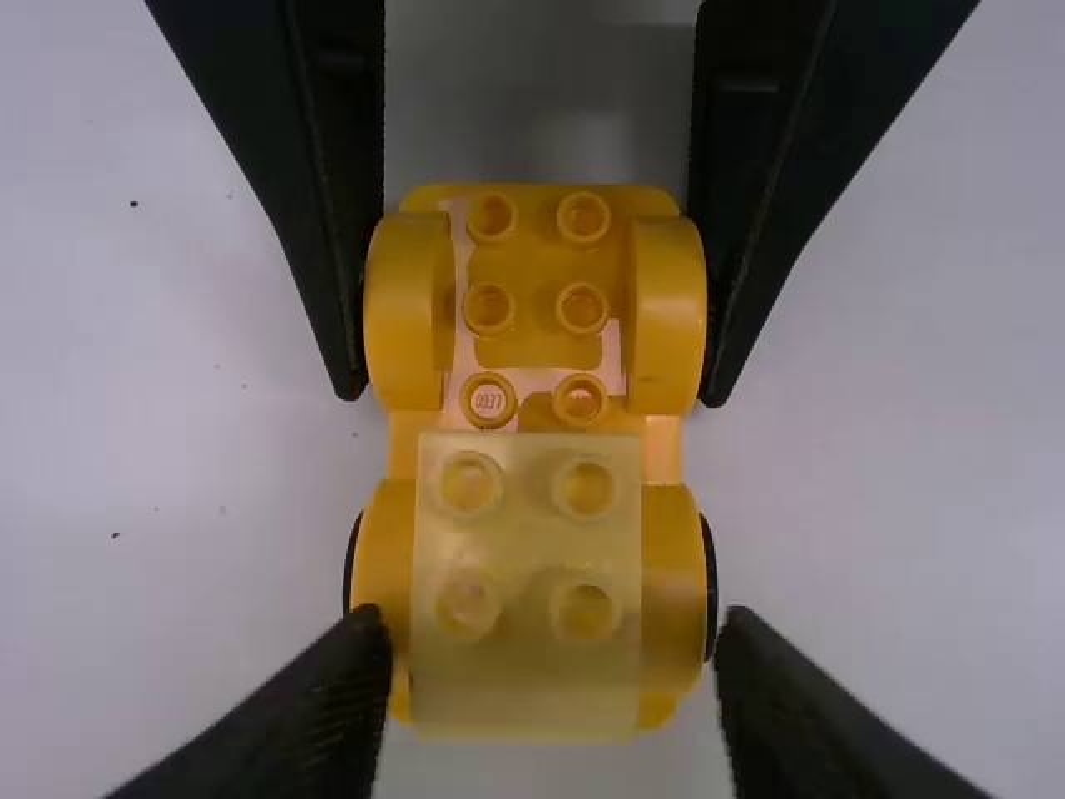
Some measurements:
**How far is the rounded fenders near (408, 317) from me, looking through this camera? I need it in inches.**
approximately 4.0 in

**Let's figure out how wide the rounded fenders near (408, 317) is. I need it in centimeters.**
approximately 1.4 cm

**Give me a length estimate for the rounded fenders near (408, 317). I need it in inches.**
approximately 1.3 in

